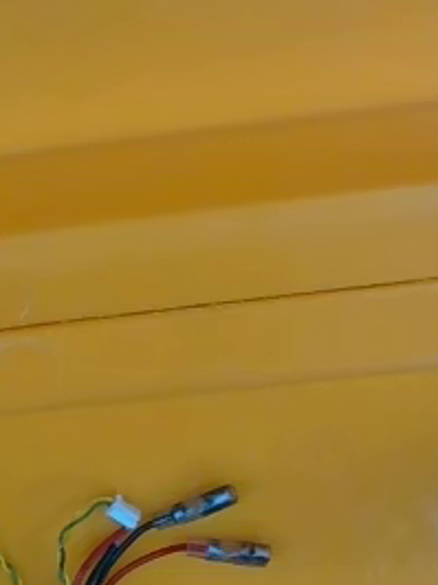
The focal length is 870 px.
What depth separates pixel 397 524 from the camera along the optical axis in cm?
23.0

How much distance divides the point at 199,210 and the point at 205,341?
0.021 metres

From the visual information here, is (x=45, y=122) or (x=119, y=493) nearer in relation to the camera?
(x=45, y=122)

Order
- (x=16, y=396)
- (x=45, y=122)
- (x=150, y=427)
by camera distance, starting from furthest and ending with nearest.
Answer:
(x=150, y=427) → (x=45, y=122) → (x=16, y=396)

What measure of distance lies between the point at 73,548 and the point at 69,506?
13 mm

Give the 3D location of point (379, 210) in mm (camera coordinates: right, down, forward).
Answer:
(24, -12, 141)

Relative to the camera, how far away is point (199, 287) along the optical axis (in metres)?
0.141

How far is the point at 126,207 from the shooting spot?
0.483ft

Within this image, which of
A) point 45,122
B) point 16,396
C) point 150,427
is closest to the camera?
point 16,396

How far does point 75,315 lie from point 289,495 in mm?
106

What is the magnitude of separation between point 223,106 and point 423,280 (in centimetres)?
7.1

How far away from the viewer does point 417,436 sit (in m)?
0.224

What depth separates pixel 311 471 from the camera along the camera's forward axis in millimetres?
223

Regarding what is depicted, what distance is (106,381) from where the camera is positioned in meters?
0.143

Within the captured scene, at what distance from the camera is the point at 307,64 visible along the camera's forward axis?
0.644 feet

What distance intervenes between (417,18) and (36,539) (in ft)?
0.494

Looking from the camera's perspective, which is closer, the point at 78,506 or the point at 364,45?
the point at 364,45

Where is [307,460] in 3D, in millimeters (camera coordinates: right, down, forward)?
(22, 43, 222)

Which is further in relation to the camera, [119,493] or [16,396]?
[119,493]

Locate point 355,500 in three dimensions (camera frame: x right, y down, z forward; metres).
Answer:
(0.035, 0.054, 0.227)

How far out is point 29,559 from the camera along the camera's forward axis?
220mm

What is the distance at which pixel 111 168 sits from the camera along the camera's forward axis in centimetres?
18.5
